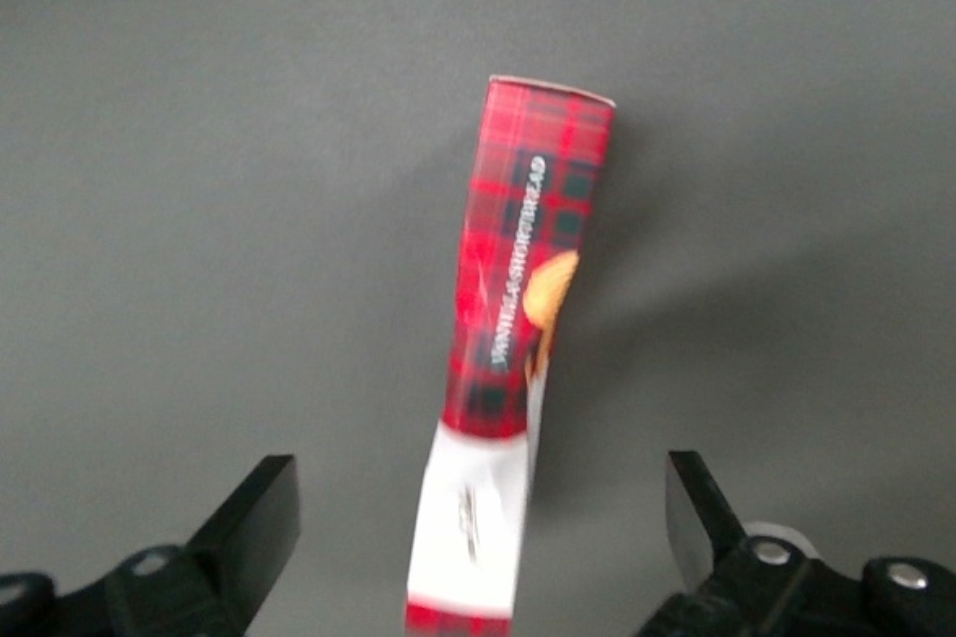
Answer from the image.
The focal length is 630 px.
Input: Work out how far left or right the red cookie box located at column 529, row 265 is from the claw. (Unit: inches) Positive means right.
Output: 0.5
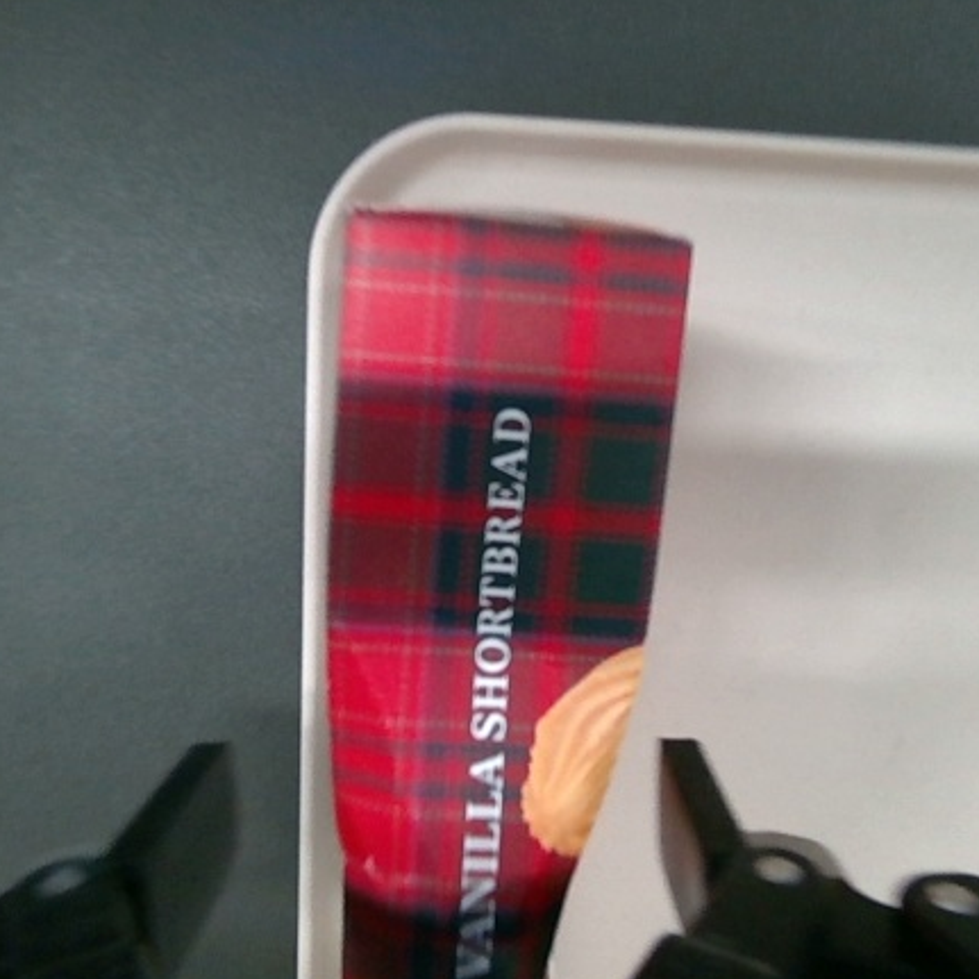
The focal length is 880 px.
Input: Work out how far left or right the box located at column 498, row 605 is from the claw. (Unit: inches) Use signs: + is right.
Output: 0.4
